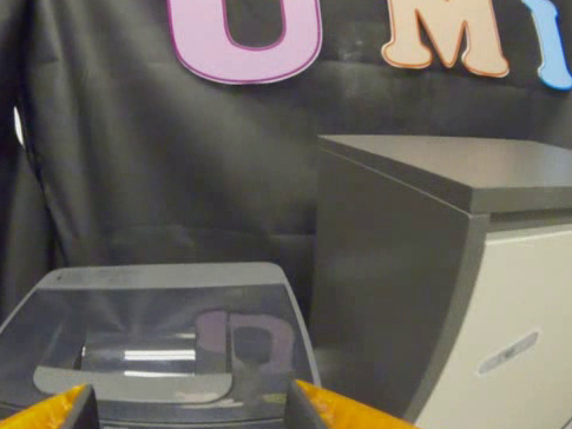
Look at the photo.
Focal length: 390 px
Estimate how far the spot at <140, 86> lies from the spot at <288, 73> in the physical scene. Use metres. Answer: They're about 0.221 m apart.
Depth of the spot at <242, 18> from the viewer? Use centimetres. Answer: Depth: 51.7 cm.
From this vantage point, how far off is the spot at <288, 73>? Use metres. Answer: Estimated at 0.556 m.
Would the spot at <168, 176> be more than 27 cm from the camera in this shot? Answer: yep
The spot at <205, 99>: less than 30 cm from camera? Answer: nope
